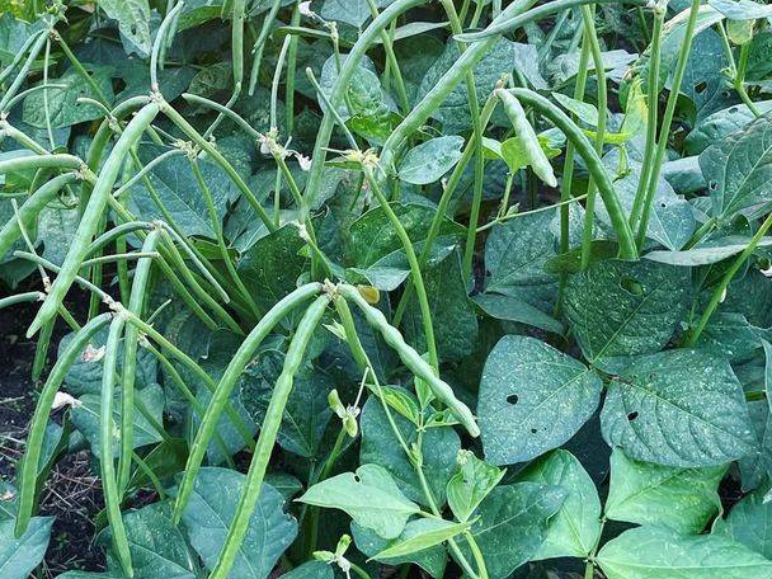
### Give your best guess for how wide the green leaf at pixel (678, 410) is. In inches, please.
~3 inches.

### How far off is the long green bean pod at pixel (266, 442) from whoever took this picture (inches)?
~29 inches.

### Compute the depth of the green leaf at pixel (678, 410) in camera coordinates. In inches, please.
~34 inches.

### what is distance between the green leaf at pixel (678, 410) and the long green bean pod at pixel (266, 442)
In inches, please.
~11 inches.

